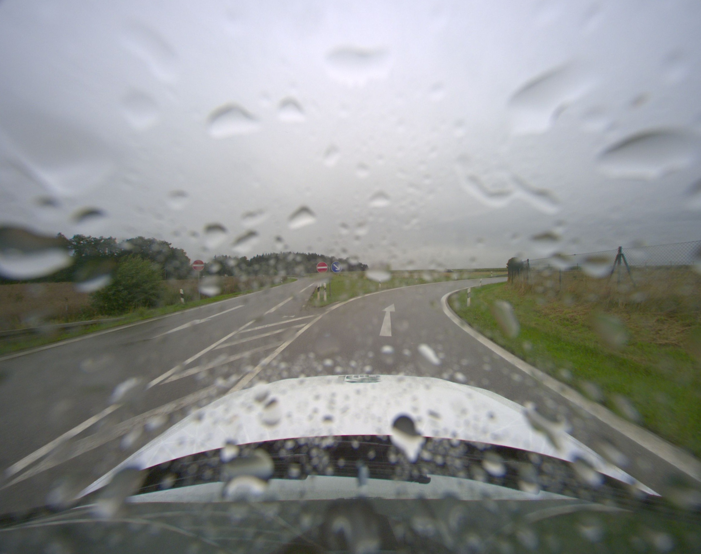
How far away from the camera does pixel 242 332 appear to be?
7.07 meters

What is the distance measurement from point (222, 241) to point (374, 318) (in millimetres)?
14003

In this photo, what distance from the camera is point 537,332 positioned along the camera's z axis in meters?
7.31

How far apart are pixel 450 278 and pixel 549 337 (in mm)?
37839

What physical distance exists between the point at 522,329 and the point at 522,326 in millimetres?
635

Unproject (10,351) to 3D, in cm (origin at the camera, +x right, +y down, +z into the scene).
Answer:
(-759, 165, 577)

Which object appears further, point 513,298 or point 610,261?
point 513,298

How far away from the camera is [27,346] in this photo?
611 cm

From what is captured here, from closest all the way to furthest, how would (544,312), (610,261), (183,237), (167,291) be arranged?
1. (610,261)
2. (544,312)
3. (167,291)
4. (183,237)

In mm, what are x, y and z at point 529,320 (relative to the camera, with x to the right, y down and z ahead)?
(6182, 1567, 9294)

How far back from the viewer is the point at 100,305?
12.9 metres

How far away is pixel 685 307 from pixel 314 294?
1540 centimetres

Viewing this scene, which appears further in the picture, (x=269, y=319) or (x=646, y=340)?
(x=269, y=319)

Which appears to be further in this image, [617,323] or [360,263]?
[360,263]

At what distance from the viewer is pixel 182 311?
1231 cm

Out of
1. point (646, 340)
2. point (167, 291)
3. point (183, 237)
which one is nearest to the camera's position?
point (646, 340)

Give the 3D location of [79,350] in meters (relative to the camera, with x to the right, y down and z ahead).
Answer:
(-5.98, 1.60, 5.68)

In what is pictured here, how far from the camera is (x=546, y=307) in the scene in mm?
10206

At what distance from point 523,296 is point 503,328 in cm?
758

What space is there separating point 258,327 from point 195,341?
1666mm

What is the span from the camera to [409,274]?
45.9 metres

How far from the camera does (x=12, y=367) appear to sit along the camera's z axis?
19.3 ft

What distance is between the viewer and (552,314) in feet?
30.2
